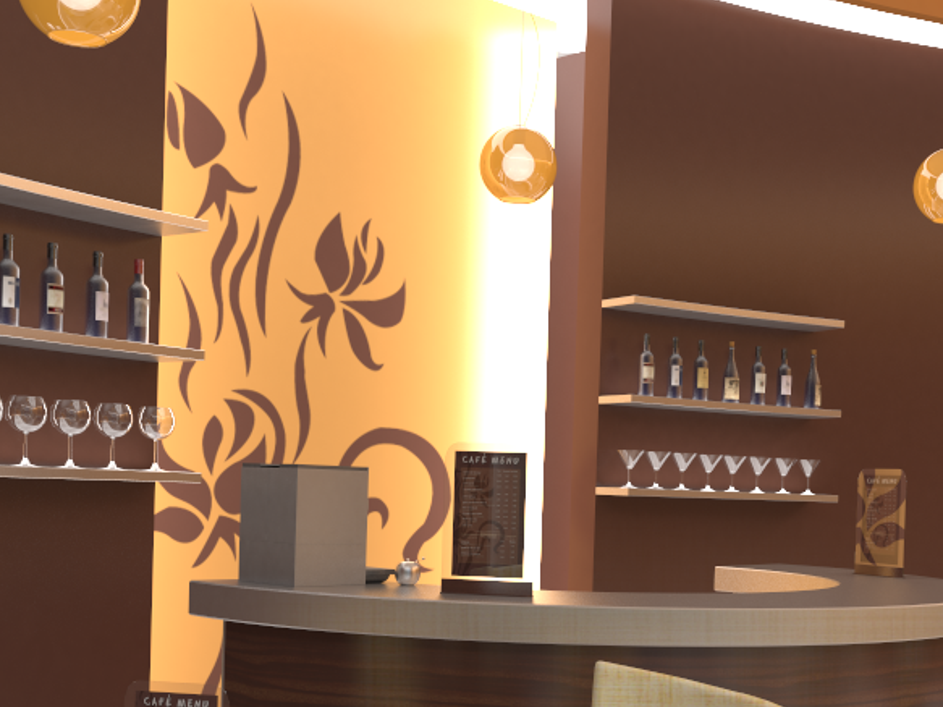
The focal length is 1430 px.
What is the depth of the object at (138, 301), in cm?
487.4
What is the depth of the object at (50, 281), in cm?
458.5
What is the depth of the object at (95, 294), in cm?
473.5
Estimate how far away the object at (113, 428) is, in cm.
481.5
